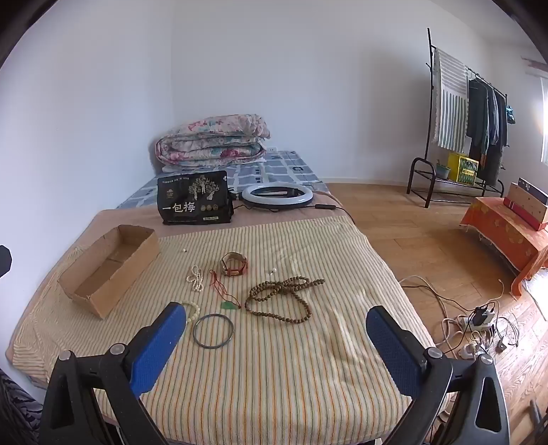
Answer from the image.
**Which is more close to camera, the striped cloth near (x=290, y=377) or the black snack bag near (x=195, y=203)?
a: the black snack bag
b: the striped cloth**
b: the striped cloth

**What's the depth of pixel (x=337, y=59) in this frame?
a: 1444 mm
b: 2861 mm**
a: 1444 mm

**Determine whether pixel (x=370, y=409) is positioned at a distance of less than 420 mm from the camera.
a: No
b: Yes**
b: Yes

